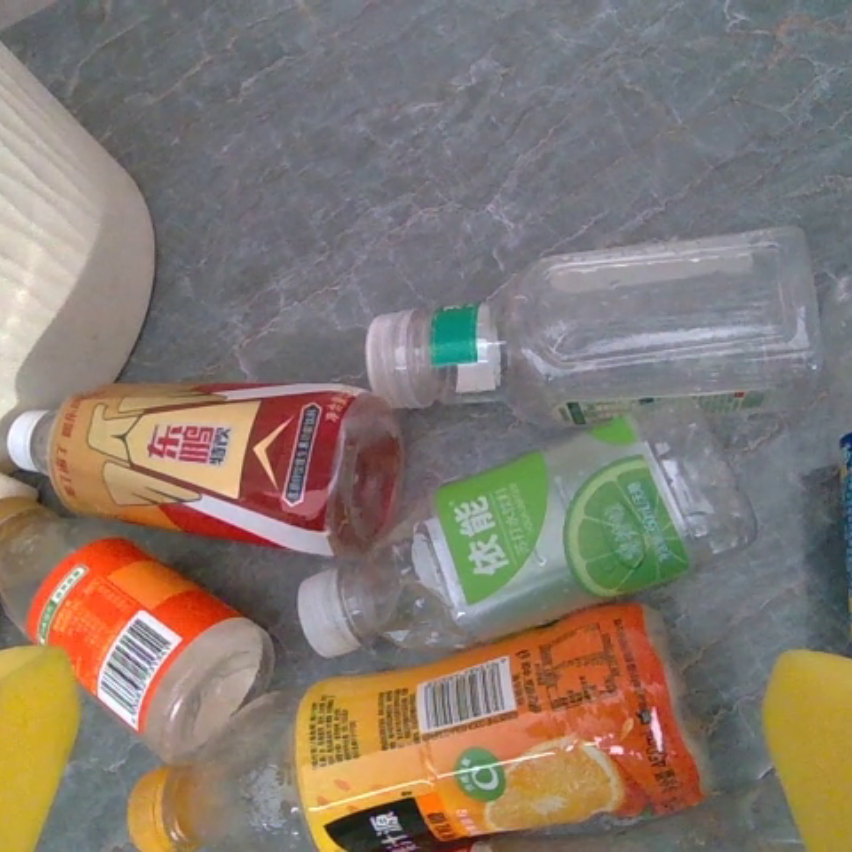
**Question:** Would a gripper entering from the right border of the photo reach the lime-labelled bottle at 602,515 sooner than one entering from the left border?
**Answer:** Yes

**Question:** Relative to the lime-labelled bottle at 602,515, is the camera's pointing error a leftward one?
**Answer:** Yes

